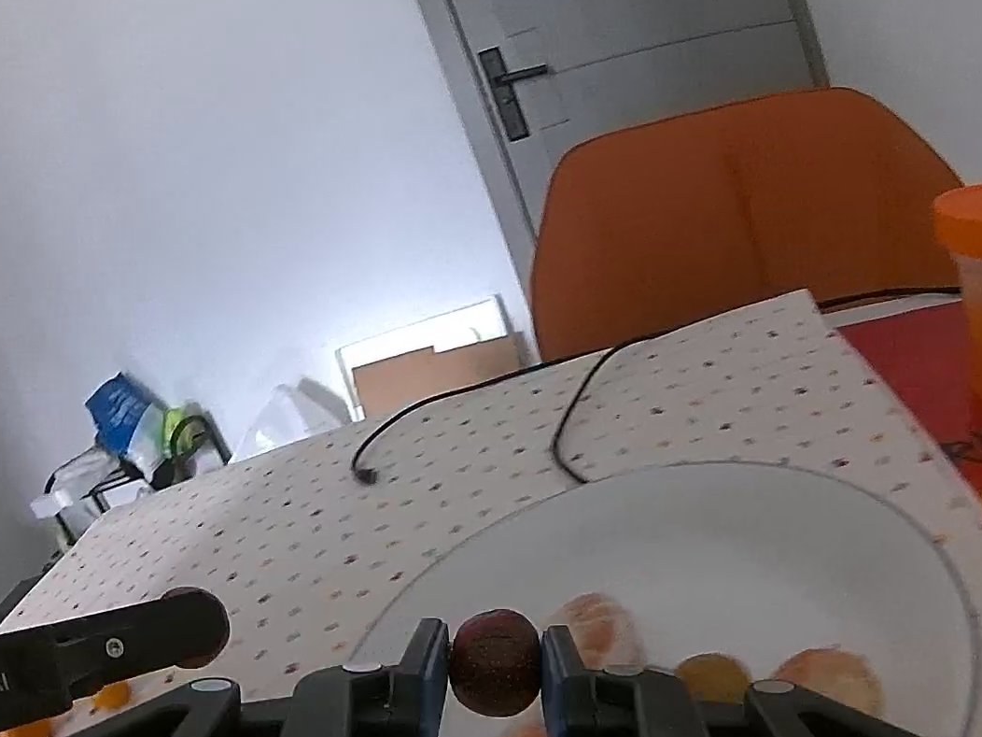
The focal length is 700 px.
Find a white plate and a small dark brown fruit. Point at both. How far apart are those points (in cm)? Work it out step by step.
White plate: at (757, 564), depth ≈ 24.7 cm
Small dark brown fruit: at (498, 653), depth ≈ 12.8 cm
Difference across the image ≈ 9.6 cm
Depth difference = 24.7 − 12.8 = 11.9 cm
Total distance = √(difference across the image² + depth difference²) = √(9.6² + 11.9²) = 15.3 cm
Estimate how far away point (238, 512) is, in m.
0.506
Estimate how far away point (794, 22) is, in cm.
128.7
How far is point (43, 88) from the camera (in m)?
1.499
